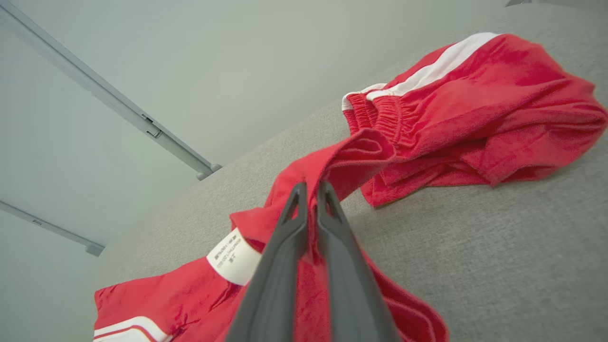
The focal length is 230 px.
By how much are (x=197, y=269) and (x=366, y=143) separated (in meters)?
0.221

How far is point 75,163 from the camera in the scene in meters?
0.738

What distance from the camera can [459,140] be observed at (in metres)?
0.146

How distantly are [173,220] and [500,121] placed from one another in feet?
1.532

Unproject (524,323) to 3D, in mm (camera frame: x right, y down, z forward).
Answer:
(108, 77, 109)

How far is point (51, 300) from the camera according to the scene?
910 mm

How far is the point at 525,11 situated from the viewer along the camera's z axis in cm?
24.6

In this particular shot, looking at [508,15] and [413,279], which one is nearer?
[413,279]

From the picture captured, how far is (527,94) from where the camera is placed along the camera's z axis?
0.127 m

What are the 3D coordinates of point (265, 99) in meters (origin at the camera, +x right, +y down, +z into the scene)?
(-0.107, -0.187, 0.631)

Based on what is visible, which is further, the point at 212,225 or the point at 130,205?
the point at 130,205

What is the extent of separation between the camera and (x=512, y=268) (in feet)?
0.403

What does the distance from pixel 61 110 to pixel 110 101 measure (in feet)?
0.519

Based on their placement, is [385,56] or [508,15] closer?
[508,15]

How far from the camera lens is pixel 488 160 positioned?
0.472 feet

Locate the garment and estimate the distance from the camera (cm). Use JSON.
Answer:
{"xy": [456, 114], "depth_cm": 13.9}

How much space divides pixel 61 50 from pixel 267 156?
0.606 meters

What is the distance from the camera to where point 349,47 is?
54.8 centimetres
